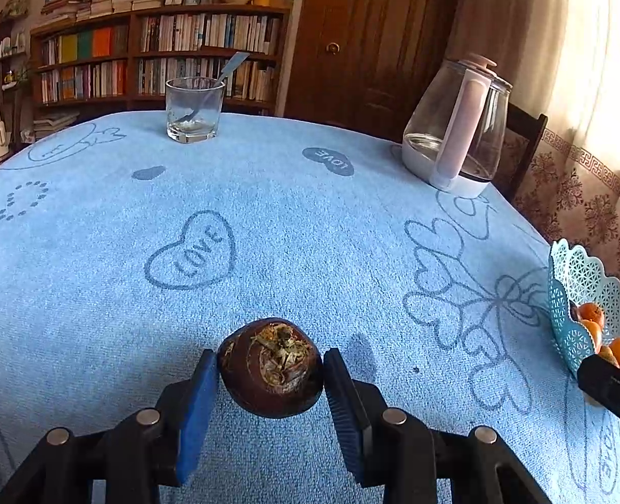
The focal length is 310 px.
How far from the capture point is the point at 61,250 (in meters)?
0.169

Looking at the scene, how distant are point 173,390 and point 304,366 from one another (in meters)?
0.047

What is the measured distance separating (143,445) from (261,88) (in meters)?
1.678

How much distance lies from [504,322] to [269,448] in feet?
0.690

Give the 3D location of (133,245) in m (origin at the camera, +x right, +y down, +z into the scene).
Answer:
(-0.121, -0.006, 0.192)

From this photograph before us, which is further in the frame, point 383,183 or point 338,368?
point 383,183

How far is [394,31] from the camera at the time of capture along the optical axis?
1.407 meters

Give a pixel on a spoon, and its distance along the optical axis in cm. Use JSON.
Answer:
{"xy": [233, 66], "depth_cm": 30.4}

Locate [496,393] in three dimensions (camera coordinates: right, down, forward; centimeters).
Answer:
(12.7, 8.9, 16.6)

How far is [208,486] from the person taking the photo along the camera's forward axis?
0.097 metres

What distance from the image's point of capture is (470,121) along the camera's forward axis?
0.304m

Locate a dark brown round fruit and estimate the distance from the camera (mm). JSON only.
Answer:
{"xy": [271, 368], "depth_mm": 104}

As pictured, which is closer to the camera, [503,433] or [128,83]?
[503,433]

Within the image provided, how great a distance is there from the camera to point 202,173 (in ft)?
0.943

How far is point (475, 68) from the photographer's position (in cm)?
32.8

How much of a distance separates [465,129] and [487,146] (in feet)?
0.352

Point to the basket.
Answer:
(567, 287)

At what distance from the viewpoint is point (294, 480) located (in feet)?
0.356

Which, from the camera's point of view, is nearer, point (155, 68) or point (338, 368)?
point (338, 368)

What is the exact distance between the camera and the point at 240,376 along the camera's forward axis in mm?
104
